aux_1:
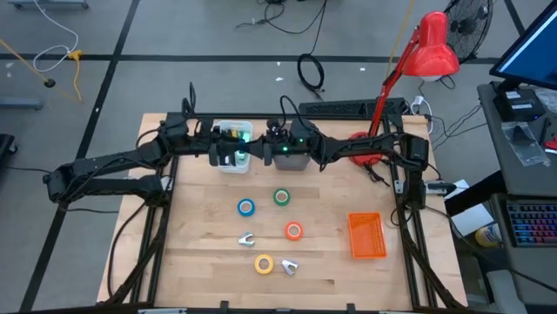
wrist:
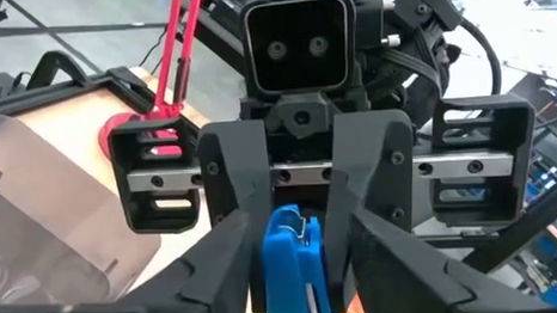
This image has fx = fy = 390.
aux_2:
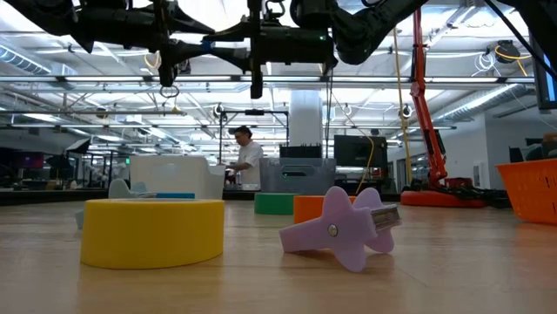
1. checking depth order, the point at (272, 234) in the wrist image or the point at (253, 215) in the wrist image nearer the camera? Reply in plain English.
It's the point at (272, 234) in the wrist image.
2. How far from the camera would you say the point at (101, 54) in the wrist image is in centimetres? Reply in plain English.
Maybe 267.2 cm.
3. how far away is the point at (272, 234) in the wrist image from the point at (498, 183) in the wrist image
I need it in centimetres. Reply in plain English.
I get 11.9 cm.
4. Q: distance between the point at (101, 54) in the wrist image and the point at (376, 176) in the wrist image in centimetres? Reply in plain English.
Estimated: 292.4 cm.
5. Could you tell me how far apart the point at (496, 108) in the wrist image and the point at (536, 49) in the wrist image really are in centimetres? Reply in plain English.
Looks like 481.0 cm.
